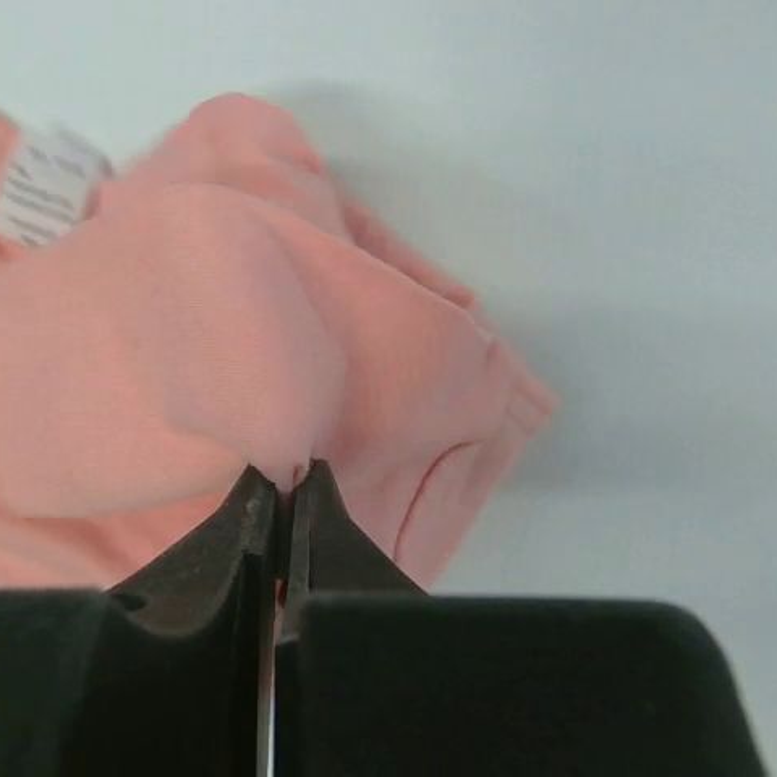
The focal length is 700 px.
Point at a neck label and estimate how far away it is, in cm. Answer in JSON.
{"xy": [44, 180], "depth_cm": 21.6}
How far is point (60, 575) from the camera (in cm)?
21.8
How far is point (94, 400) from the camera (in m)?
0.164
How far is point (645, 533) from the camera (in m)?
0.239
